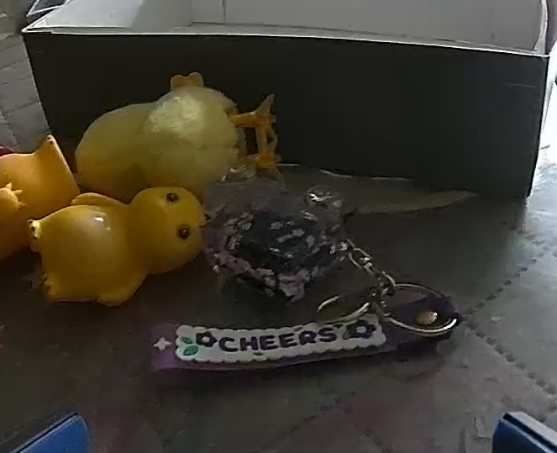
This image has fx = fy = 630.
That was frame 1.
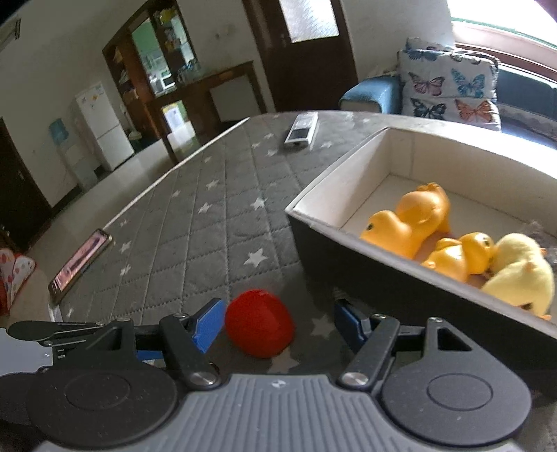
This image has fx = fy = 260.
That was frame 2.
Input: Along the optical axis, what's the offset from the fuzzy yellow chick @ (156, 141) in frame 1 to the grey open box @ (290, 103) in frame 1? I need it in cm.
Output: 4.0 cm
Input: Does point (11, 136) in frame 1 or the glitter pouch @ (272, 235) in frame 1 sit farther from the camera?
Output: Point (11, 136) in frame 1
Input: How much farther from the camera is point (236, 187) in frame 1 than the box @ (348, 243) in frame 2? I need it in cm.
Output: 9.3 cm
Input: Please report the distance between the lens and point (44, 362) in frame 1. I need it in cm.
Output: 22.2 cm
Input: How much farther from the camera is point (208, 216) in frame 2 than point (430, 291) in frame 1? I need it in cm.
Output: 13.3 cm
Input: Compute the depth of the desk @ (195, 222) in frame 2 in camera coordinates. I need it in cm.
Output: 35.2 cm
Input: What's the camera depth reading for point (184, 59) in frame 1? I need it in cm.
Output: 29.1 cm
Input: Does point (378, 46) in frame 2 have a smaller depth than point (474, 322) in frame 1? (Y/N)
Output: N
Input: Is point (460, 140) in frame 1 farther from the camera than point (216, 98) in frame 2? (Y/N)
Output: N
